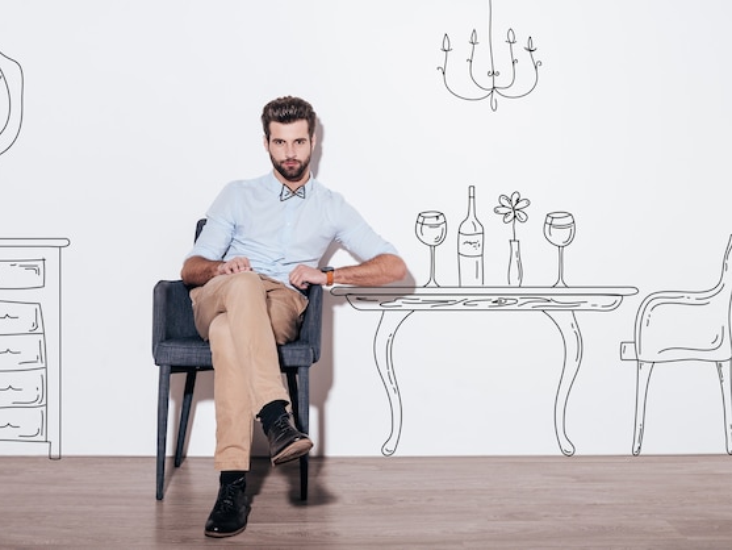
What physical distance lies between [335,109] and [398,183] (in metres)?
0.38

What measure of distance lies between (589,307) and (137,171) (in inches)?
73.0

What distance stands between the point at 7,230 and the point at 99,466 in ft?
3.23

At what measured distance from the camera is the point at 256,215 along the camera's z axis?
11.1 feet

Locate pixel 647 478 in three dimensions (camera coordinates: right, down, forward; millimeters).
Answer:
(1002, 723, 3338)

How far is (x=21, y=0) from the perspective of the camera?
365 centimetres

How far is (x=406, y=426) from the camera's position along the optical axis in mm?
3714

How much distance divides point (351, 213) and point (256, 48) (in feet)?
2.58

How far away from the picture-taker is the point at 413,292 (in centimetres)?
366

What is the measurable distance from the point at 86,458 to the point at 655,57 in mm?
2738

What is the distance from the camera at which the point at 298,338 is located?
320 cm

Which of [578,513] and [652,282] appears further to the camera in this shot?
[652,282]

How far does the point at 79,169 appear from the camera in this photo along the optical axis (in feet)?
12.1

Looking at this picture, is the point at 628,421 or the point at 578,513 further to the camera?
the point at 628,421

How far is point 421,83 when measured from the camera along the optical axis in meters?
3.71

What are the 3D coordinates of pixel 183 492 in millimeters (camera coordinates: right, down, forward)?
(-607, 723, 3126)

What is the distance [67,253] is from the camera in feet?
12.0

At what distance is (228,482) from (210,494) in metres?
0.37

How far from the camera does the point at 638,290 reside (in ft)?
12.3

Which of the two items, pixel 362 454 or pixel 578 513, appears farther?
pixel 362 454

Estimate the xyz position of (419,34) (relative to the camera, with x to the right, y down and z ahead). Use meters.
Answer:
(0.21, -0.94, 3.70)
